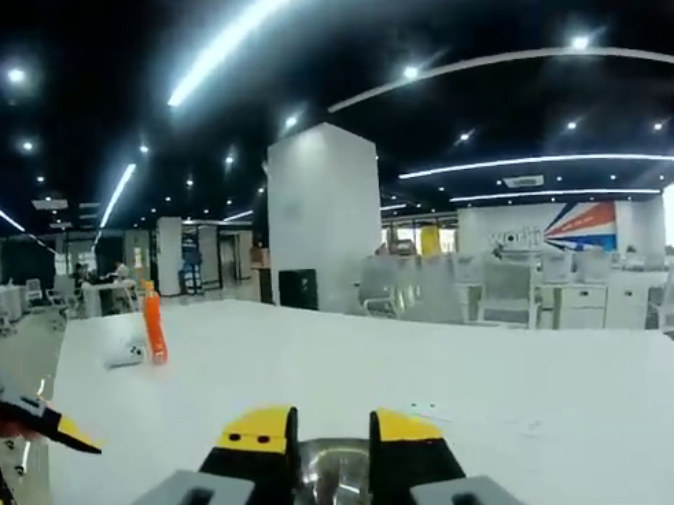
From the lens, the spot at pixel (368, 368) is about 65.9 cm away.
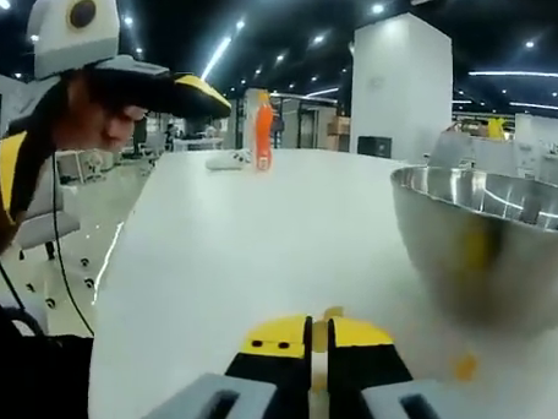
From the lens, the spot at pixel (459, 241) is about 8.8 cm away.
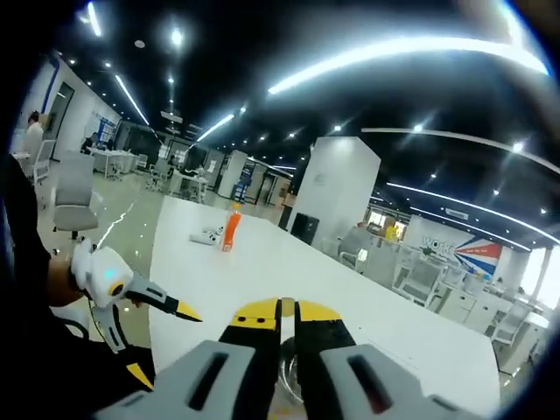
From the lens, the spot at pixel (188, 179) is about 521.0 cm away.
